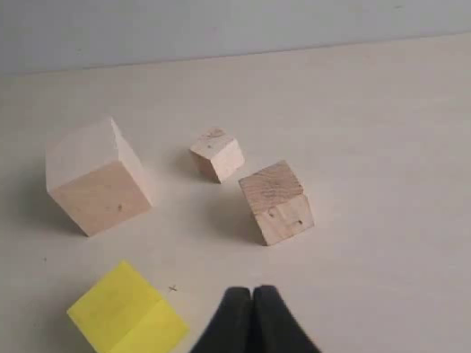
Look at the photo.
<question>What's the minimum gripper opening that fits around the tiny wooden cube near (278, 202)? Reply in plain English.</question>
<answer>0.047 meters</answer>
<question>What is the true length of the tiny wooden cube near (278, 202), not its size in pixels? Reply in plain English.</question>
<answer>My estimate is 0.067 meters.</answer>
<question>Camera distance of the tiny wooden cube near (278, 202)? Reply in plain English.</question>
<answer>The tiny wooden cube near (278, 202) sits about 0.383 meters away.</answer>
<question>Depth of the yellow cube near (123, 316) from the viewer? Reply in plain English.</question>
<answer>Somewhere near 0.337 meters.</answer>
